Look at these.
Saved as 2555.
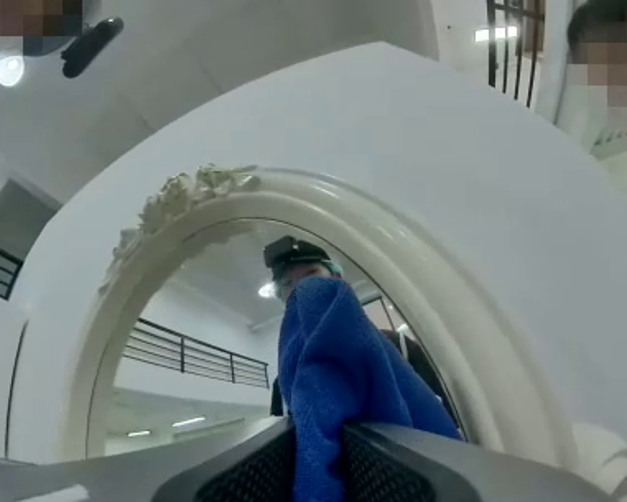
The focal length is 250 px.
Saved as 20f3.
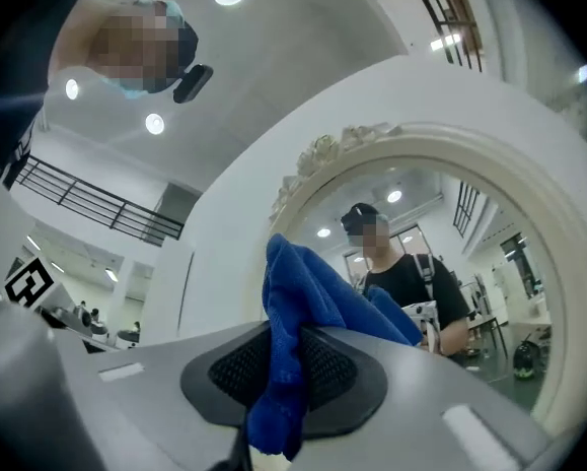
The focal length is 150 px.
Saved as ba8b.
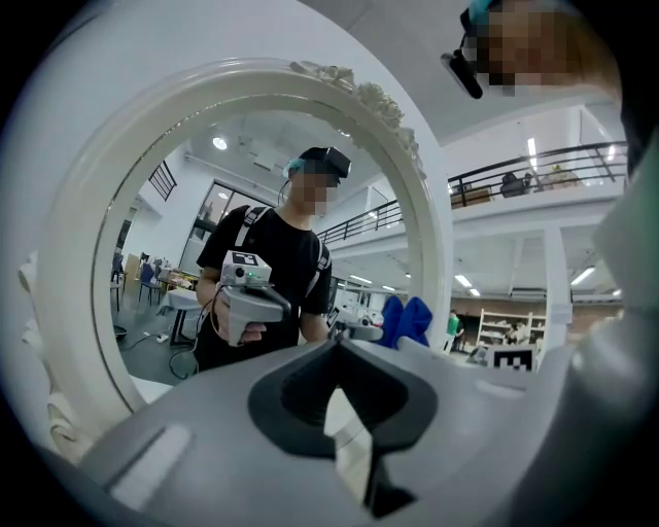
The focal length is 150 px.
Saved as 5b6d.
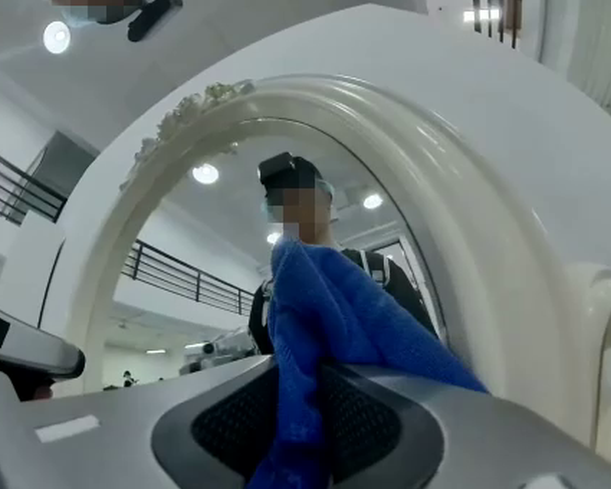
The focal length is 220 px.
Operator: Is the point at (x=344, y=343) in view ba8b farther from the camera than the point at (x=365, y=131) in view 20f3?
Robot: No
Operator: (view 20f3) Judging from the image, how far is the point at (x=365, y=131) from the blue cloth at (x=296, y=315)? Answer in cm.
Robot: 29.7 centimetres
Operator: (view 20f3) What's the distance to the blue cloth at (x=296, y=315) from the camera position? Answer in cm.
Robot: 9.5 centimetres
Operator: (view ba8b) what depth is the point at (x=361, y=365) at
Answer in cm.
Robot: 7.9 centimetres
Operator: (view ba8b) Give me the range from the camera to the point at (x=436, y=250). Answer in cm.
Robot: 27.3 centimetres
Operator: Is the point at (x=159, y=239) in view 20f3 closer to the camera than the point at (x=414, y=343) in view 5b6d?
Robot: No
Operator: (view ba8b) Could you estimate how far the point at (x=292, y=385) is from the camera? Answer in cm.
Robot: 6.1 centimetres
